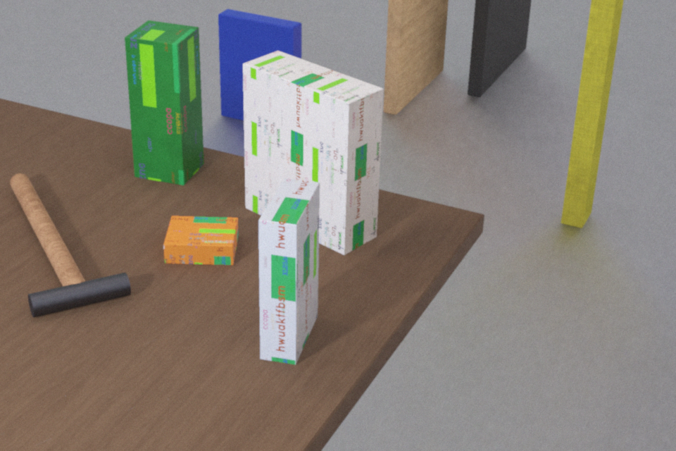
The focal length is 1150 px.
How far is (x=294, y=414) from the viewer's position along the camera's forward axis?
44.99 inches

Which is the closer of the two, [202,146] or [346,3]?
[202,146]

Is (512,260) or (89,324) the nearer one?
(89,324)

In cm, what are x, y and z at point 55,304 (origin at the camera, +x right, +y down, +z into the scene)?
(-31.1, 8.7, 127.3)

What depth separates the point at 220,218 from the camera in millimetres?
1426

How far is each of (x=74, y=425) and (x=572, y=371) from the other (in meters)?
1.786

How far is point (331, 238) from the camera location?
141.3 cm

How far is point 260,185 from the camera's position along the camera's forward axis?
1468mm

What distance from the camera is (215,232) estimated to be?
139.5 cm

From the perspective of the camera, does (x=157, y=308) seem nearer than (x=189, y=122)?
Yes

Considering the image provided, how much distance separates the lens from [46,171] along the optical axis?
158.3 cm

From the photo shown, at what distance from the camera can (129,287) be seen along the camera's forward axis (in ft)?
4.285

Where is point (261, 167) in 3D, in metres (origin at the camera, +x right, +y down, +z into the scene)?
(-0.096, -0.073, 1.453)

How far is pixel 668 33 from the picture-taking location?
471.5cm

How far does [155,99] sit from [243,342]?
411 millimetres

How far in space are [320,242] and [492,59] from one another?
2820mm

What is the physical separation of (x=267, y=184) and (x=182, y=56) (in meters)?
0.200
